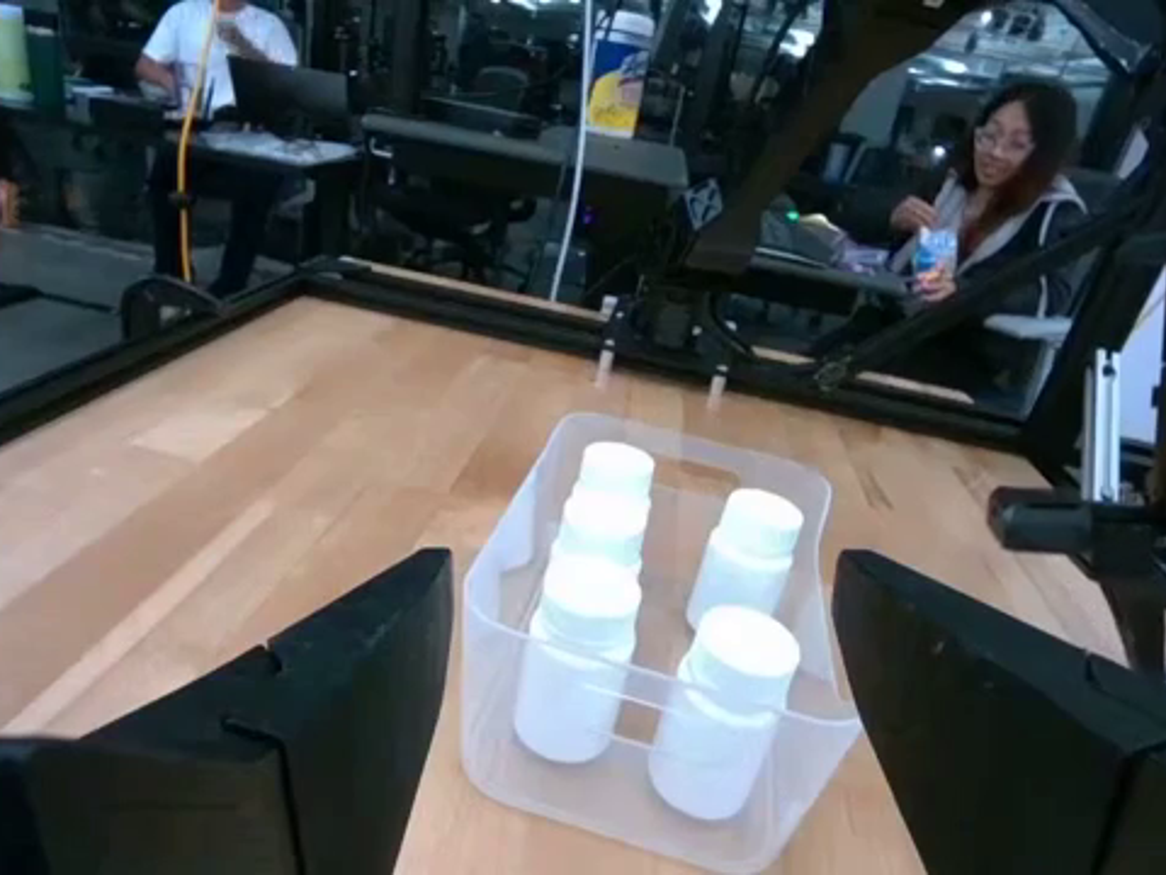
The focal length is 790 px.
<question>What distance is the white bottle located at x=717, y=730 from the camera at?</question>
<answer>9.7 in</answer>
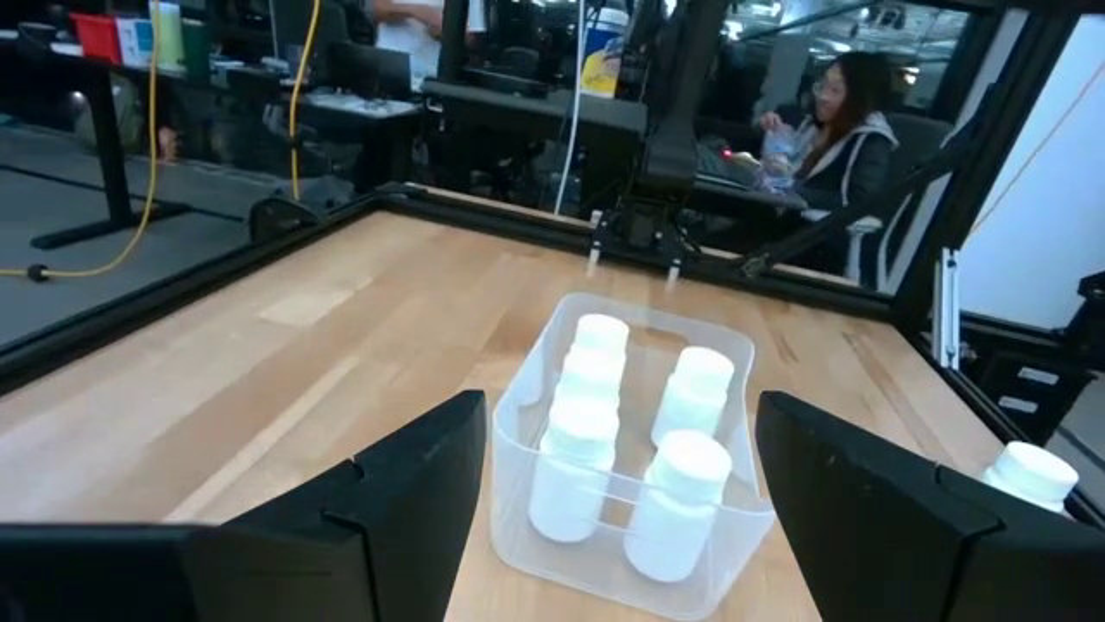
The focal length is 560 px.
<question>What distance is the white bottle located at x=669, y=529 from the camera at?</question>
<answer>9.8 in</answer>
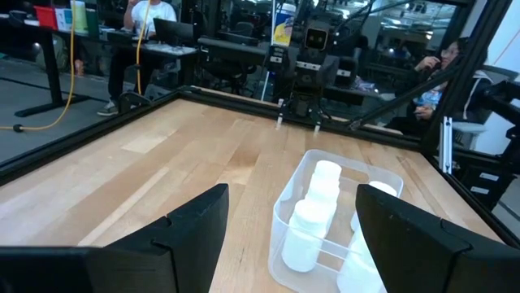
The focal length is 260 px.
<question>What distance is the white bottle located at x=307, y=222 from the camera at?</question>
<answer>10.5 in</answer>
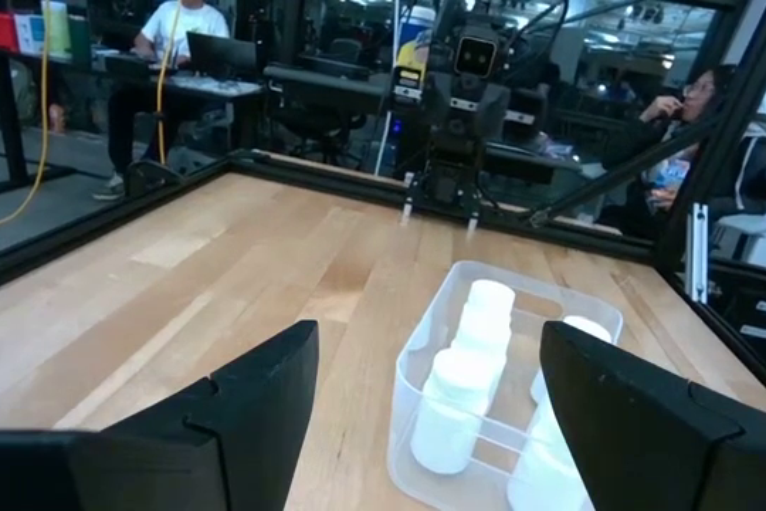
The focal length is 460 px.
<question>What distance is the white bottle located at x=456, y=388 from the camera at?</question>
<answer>10.6 in</answer>
